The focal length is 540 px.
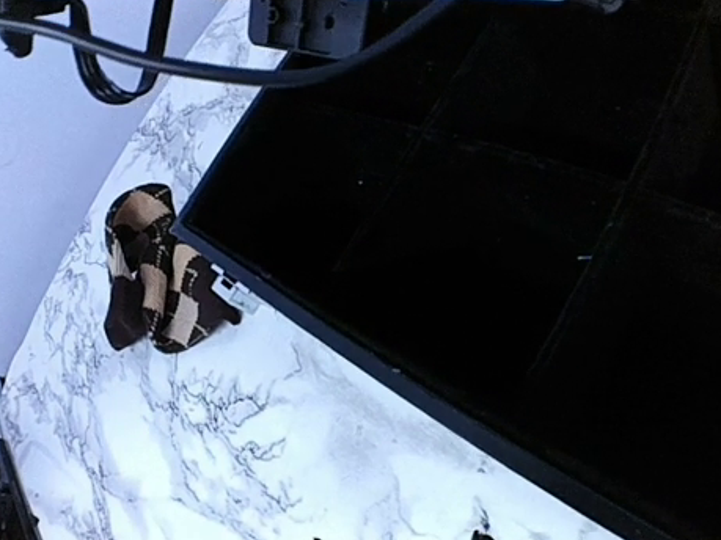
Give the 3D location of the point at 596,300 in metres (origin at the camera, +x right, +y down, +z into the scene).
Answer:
(0.084, 0.011, 0.180)

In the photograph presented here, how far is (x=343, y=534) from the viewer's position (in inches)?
8.35

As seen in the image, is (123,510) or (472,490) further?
(123,510)

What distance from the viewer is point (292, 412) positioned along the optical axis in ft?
0.841

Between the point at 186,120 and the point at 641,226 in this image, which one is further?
the point at 186,120

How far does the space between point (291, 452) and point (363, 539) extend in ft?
0.192

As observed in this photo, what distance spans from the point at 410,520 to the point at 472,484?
3.0 cm

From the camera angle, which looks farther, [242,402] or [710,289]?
[242,402]

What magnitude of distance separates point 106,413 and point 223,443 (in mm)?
142

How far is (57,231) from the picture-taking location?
568mm

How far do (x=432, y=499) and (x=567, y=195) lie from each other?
5.14 inches

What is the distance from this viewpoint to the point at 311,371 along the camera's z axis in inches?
10.24

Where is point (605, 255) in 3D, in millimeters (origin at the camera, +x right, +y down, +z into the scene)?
(89, -6, 183)

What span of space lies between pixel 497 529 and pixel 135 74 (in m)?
0.598

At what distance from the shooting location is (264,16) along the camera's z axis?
19.7 cm

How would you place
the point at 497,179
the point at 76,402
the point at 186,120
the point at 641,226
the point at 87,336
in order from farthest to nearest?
the point at 186,120
the point at 87,336
the point at 76,402
the point at 497,179
the point at 641,226

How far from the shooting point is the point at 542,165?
0.211 m

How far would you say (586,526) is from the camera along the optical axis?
159 millimetres

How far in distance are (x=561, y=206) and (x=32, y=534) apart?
1.524ft

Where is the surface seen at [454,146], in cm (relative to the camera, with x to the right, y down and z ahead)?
(4.3, -5.7, 24.3)

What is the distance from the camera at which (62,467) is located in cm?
37.3

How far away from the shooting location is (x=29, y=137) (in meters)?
0.519

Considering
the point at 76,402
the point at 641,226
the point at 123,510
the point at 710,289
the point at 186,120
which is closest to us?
the point at 710,289
